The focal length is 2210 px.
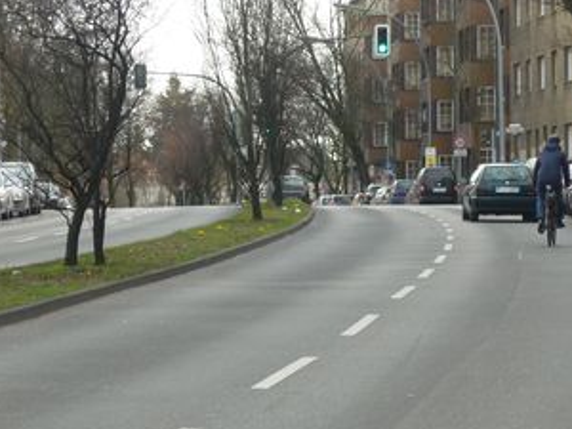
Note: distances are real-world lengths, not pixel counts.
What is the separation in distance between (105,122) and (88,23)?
178cm

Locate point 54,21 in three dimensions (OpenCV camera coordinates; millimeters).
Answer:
(-3367, -2795, 32393)

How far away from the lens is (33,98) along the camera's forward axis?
102 ft

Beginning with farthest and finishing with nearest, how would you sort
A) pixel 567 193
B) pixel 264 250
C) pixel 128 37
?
1. pixel 567 193
2. pixel 264 250
3. pixel 128 37

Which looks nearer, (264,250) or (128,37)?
(128,37)

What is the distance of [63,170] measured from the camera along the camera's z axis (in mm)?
30270

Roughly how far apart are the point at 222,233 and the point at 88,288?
54.9 ft

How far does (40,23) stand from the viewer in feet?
104

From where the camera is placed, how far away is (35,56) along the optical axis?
117 ft

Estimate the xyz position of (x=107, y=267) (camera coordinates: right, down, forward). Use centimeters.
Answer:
(-241, 72, 2994)

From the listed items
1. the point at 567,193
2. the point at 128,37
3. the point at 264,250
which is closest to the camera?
the point at 128,37

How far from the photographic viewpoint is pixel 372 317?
21718mm

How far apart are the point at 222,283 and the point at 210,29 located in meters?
27.7

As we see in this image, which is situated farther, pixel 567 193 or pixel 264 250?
pixel 567 193

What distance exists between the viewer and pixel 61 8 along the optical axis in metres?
31.4

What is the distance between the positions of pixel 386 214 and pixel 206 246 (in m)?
23.8

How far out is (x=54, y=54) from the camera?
31240 millimetres

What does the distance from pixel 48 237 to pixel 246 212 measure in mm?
10161

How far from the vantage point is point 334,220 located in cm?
5335

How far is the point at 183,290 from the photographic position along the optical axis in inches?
1067

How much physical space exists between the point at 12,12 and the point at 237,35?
947 inches

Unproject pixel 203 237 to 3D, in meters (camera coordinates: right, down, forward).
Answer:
(-1.52, 0.42, 40.58)
